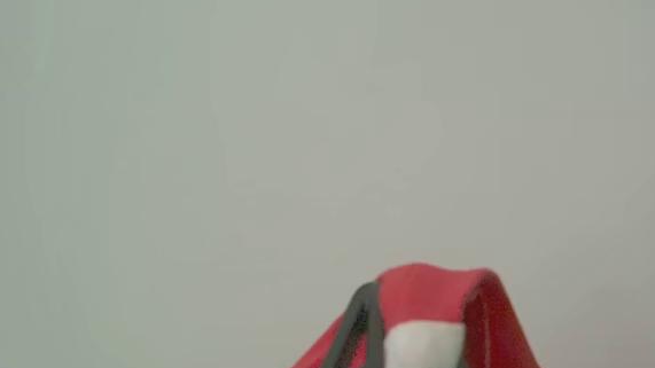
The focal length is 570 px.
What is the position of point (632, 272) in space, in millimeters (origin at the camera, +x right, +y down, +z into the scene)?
(142, 41, 246)

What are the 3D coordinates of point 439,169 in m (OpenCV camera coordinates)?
(0.055, -0.007, 0.275)

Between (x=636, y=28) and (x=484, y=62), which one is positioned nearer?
(x=636, y=28)

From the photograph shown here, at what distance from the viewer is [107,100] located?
0.440 metres

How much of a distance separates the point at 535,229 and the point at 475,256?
1.31 inches

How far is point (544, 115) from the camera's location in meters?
0.248

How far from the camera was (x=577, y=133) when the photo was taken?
0.799 feet

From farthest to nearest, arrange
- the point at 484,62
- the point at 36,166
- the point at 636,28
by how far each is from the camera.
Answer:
the point at 36,166, the point at 484,62, the point at 636,28

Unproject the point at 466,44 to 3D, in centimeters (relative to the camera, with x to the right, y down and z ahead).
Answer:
(6.3, -6.4, 25.6)

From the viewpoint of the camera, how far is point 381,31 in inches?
11.07

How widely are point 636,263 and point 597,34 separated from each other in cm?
10.6

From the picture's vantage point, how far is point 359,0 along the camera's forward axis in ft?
0.940

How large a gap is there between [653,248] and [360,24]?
0.180 m

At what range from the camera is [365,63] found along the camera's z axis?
11.99 inches

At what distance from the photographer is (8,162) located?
0.475 m

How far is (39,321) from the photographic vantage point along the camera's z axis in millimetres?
501

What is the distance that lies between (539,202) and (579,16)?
8.4cm

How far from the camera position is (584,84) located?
23.8 centimetres

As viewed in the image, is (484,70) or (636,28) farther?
(484,70)

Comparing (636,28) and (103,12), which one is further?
(103,12)

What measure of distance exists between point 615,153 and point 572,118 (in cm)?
2.4

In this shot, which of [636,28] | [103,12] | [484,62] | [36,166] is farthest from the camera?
[36,166]

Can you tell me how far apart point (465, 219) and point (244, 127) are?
0.190 meters
